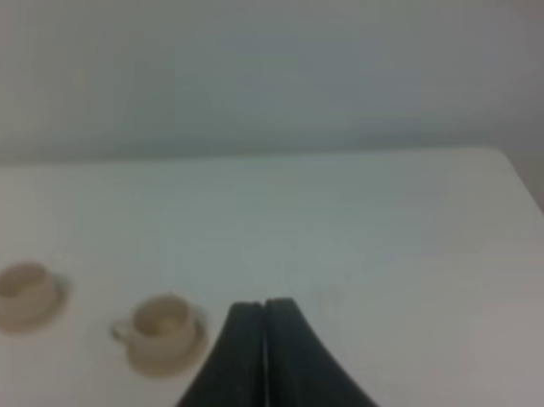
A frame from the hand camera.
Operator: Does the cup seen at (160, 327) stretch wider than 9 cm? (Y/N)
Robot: N
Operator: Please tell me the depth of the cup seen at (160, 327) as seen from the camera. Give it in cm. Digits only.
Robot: 48.8
